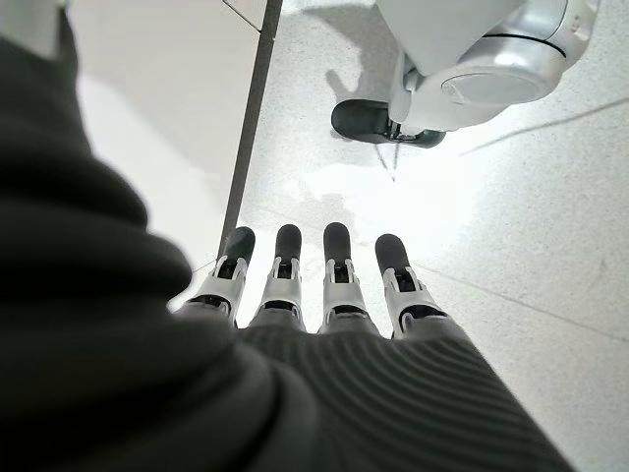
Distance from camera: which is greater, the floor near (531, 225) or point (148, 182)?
the floor near (531, 225)

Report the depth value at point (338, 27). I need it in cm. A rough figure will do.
49 cm

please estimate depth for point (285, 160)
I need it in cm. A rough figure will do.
57 cm

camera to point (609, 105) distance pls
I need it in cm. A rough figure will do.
40 cm

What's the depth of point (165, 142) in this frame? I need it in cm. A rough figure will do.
37 cm

